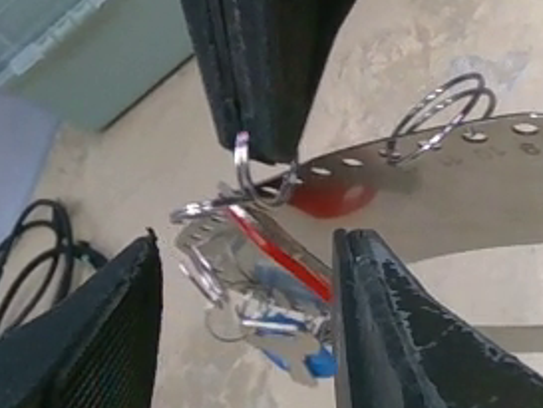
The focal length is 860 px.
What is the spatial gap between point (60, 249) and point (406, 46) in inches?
12.25

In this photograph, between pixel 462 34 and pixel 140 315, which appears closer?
pixel 140 315

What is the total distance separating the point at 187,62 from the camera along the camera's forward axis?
71.5 centimetres

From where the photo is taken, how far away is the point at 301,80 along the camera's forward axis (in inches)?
6.44

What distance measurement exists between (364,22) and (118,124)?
9.82 inches

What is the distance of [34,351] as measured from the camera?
0.094 meters

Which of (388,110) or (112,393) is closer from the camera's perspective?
(112,393)

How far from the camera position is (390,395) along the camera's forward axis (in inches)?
3.54

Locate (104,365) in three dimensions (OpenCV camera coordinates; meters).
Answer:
(-0.019, 0.018, 0.101)

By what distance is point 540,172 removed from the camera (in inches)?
5.96

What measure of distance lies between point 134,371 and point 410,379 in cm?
4.5

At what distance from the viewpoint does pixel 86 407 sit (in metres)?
0.093

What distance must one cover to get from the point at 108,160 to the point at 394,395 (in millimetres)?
656

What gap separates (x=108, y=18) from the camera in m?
0.643

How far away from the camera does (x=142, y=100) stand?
28.77 inches

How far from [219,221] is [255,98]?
38 mm

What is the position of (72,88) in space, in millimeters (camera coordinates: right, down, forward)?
(-160, -94, 690)

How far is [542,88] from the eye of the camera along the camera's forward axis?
1.559ft

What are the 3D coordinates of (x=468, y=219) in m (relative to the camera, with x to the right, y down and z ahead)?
(0.038, 0.003, 0.166)

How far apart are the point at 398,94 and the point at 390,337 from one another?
0.460 meters
